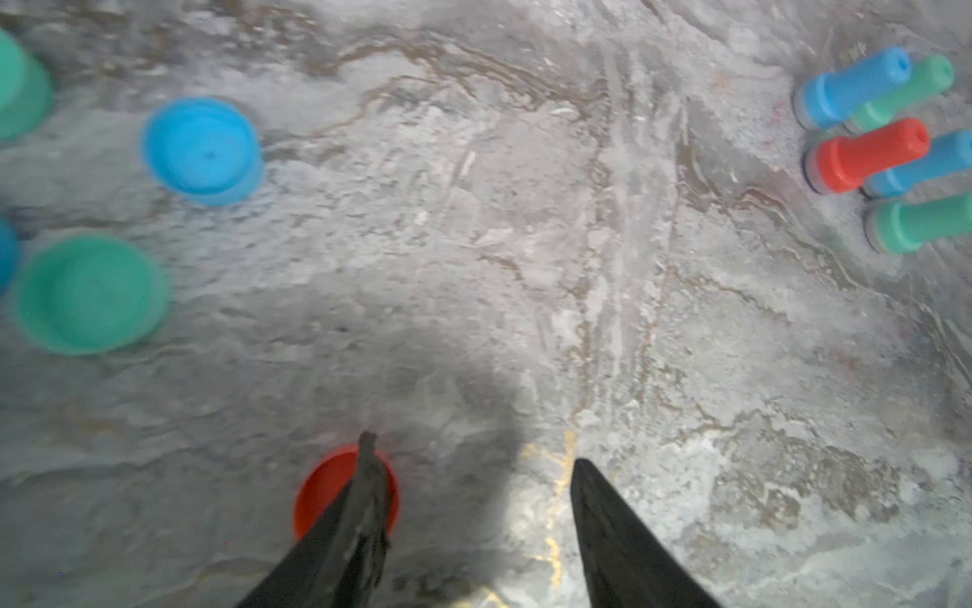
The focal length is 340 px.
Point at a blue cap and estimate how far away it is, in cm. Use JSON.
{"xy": [200, 144], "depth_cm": 9.1}
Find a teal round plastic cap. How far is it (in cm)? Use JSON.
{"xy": [92, 292], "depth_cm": 8.0}
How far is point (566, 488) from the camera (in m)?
0.112
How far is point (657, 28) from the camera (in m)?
0.149
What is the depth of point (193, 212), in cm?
9.2
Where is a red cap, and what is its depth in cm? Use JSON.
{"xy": [322, 486], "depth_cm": 9.2}
